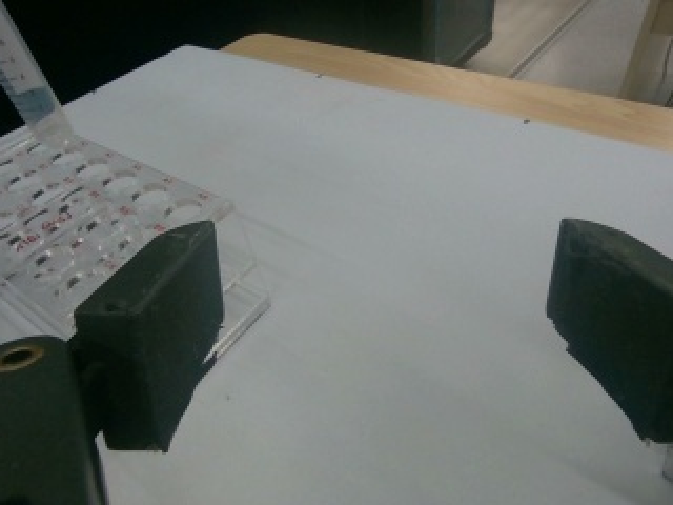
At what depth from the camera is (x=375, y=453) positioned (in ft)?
0.603

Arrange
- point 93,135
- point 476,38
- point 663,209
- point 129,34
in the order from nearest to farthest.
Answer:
point 663,209 < point 93,135 < point 129,34 < point 476,38

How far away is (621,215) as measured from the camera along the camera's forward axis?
25.8cm

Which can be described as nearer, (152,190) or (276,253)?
(152,190)

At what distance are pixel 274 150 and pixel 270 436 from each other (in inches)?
8.77

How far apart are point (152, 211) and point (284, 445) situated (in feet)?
0.377

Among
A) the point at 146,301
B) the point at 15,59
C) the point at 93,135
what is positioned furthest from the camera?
the point at 93,135

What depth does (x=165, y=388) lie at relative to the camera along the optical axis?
0.075m

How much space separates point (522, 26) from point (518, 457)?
8.028 ft

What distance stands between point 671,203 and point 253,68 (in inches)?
14.96

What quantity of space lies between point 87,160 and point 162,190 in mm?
58

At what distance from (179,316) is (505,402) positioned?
15.8cm

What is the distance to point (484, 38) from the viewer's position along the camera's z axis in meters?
1.839

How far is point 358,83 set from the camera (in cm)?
45.9

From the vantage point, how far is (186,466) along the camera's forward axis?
0.189 m

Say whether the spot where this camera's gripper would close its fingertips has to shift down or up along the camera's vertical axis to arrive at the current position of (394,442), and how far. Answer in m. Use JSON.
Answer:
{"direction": "down", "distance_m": 0.069}

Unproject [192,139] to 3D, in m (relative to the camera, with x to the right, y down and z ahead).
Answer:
(-0.118, -0.092, 0.377)

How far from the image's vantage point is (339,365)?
0.703ft

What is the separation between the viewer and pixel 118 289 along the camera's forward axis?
0.073 meters

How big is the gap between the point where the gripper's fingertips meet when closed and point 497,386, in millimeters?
114

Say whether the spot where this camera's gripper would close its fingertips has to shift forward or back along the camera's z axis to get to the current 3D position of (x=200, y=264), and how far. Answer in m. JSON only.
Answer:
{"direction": "back", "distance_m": 0.023}

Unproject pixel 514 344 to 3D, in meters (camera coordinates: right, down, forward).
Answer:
(0.083, 0.043, 0.210)

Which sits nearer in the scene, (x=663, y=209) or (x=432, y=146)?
(x=663, y=209)

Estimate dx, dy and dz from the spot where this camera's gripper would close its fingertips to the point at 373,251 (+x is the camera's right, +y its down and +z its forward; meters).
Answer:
(0.008, -0.009, 0.152)

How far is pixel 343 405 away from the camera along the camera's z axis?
0.656 ft

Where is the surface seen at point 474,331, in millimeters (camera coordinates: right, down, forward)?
(66, 38, 218)

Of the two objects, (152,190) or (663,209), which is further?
(663,209)
